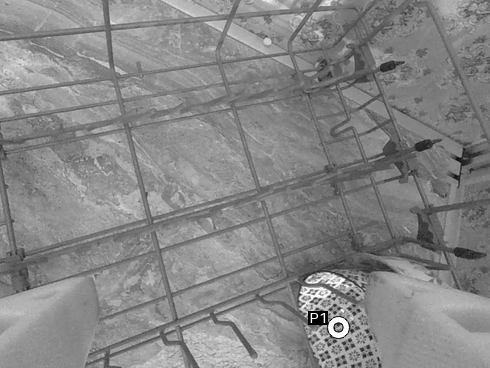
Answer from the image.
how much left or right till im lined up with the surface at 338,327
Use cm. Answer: Right: 10.6 centimeters
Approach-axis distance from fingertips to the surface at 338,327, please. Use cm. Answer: 15.2 centimeters
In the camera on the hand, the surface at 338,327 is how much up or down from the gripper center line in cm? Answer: Down: 20.7 centimeters
